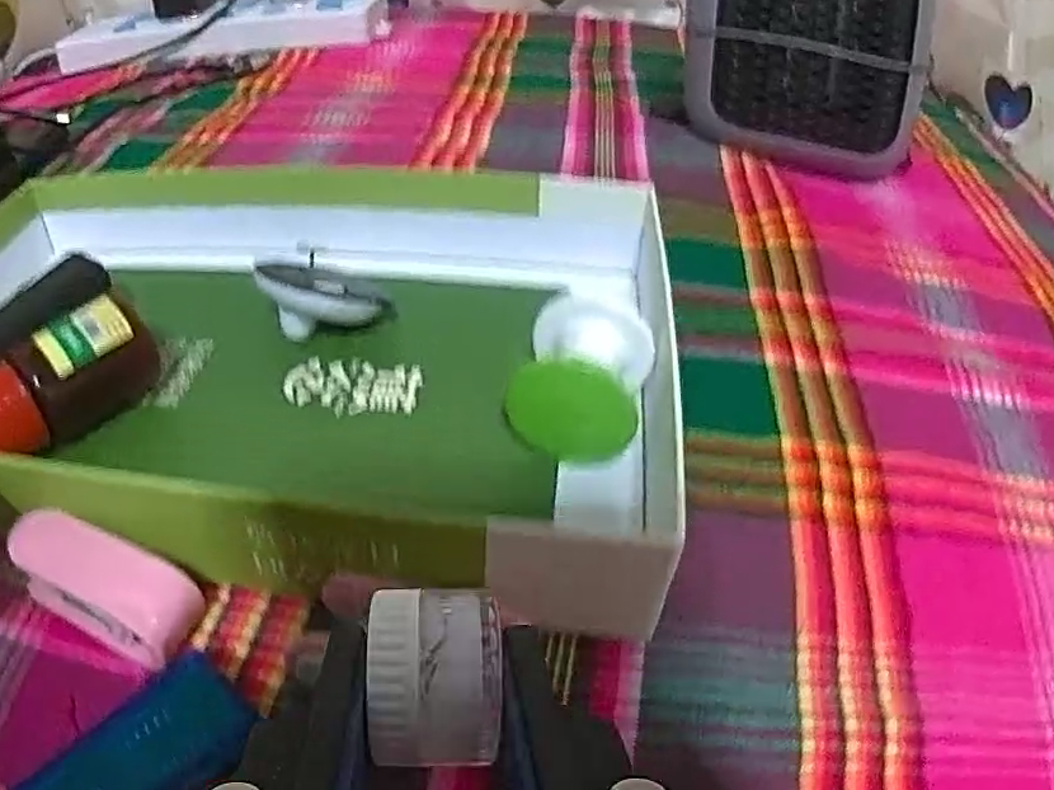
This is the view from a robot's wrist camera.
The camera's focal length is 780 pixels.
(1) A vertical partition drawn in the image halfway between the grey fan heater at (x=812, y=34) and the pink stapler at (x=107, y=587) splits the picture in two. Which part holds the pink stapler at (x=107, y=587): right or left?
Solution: left
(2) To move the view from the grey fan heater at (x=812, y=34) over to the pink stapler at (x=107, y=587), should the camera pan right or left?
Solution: left
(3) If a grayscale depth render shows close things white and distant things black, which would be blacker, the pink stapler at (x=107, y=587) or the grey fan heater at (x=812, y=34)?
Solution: the grey fan heater
